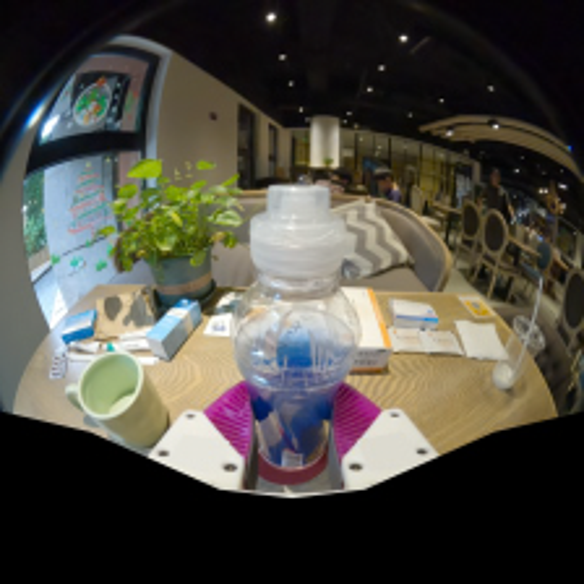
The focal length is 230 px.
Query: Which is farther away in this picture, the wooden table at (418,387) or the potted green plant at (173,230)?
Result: potted green plant
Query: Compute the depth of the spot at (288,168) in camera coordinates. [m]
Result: 5.44
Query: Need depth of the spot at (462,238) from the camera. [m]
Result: 2.37
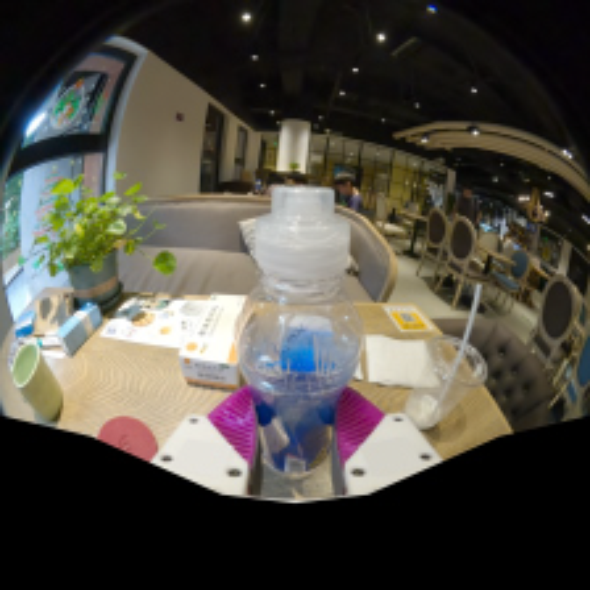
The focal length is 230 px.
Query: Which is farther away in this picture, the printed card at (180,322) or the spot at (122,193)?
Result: spot at (122,193)
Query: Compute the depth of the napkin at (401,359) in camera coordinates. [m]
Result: 0.36
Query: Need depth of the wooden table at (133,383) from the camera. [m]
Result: 0.24
